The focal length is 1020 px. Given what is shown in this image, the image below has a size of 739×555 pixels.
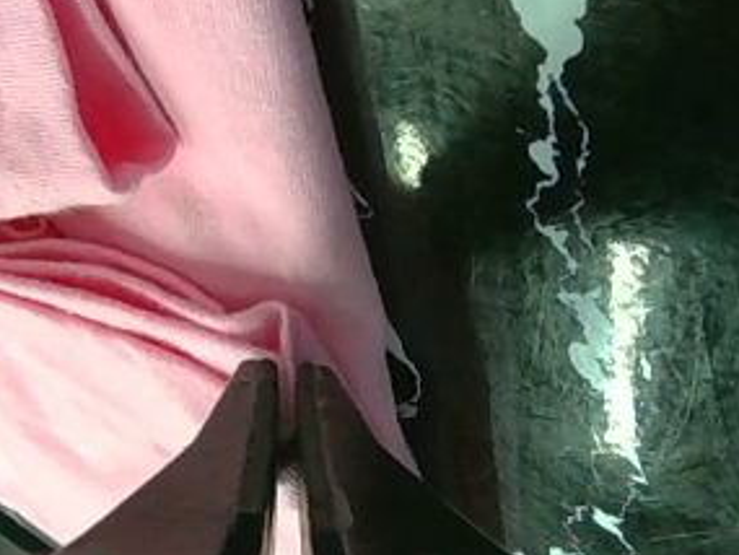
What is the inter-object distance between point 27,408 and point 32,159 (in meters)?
0.127

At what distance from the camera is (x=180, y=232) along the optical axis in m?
0.163

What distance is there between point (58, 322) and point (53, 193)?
46 mm

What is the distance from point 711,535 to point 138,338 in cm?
9.9

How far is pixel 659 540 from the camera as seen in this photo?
0.159 metres

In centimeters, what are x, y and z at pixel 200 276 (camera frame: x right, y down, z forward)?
(-2.8, 0.0, 16.6)

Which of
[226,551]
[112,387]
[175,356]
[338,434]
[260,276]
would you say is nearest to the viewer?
[226,551]

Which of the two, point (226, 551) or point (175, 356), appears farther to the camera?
point (175, 356)

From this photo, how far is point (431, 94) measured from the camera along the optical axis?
12.2cm

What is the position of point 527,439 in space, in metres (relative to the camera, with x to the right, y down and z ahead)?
(0.024, 0.025, 0.161)

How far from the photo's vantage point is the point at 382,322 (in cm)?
15.7

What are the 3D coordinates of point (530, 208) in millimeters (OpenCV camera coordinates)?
(19, -8, 125)

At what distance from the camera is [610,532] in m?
0.165

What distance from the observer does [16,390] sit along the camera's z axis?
0.829ft

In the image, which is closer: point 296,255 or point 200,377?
point 296,255

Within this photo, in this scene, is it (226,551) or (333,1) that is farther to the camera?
(333,1)

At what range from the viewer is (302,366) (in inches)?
5.47

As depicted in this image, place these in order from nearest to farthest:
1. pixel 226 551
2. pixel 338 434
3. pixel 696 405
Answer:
pixel 226 551 < pixel 338 434 < pixel 696 405

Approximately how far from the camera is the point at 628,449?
0.484 feet

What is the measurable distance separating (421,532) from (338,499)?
0.033ft

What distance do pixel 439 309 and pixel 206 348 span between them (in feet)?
0.135

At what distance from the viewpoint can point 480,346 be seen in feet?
0.496

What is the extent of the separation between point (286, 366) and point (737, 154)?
0.232ft
